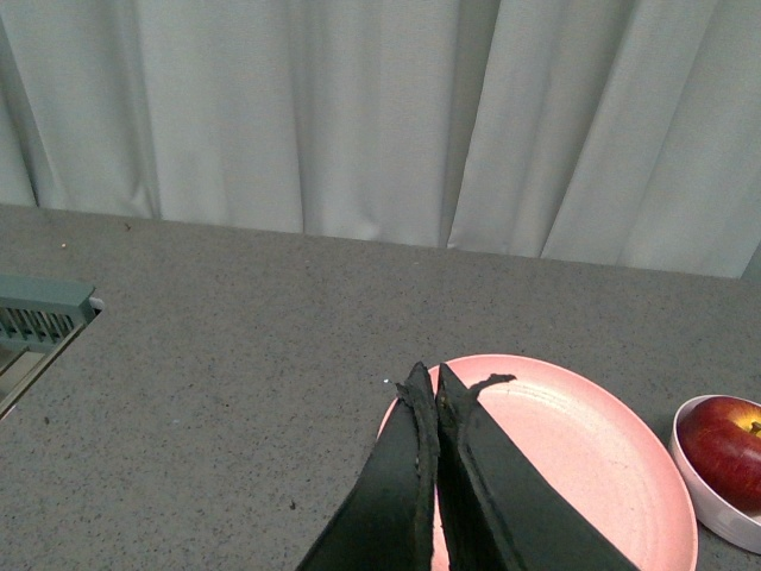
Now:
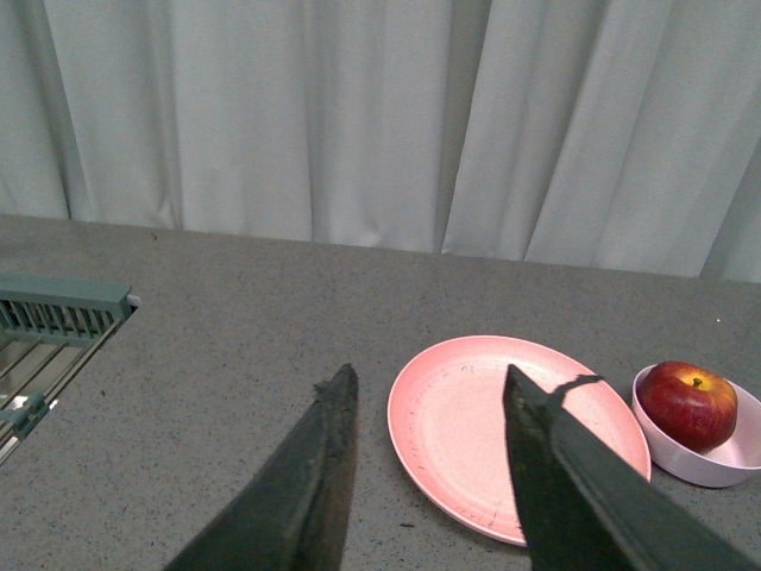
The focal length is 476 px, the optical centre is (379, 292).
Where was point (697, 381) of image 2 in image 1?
[756, 426]
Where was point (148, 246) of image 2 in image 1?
[119, 239]
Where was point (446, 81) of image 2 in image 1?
[455, 49]
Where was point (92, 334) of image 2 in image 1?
[53, 338]
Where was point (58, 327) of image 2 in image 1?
[16, 330]
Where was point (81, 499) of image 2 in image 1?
out of view
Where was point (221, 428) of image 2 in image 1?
[180, 468]
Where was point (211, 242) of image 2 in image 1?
[190, 233]
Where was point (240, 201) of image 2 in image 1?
[222, 188]
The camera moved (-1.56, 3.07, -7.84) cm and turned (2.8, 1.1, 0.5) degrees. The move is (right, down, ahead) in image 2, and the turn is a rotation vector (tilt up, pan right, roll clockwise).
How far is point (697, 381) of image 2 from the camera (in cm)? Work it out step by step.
In image 1: (756, 426)
Lens distortion: small
Without the rotation = (756, 426) rotated by (-2.8, -1.1, -0.5) degrees = (748, 446)
Parallax in y = 446 - 381 = 65 px
Pixels from centre = 446 - 292 = 154 px
Depth = (focal length * move down - pixels from centre * move ahead) / parallax = (476 * 3.07 - 154 * (-7.84)) / 65 = (1461.32 - (-1207.36)) / 65 = 2668.68 / 65 = 41.1 cm
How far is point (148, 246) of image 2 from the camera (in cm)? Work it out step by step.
In image 1: (119, 239)
Lens distortion: small
Without the rotation = (119, 239) rotated by (-2.8, -1.1, -0.5) degrees = (108, 264)
Parallax in x = 108 - 148 = -40 px
Pixels from centre = 108 - 379 = -271 px
Depth = (focal length * move right - pixels from centre * move ahead) / parallax = (476 * (-1.56) - (-271) * (-7.84)) / (-40) = (-742.56 - 2124.64) / (-40) = -2867.2 / (-40) = 71.7 cm
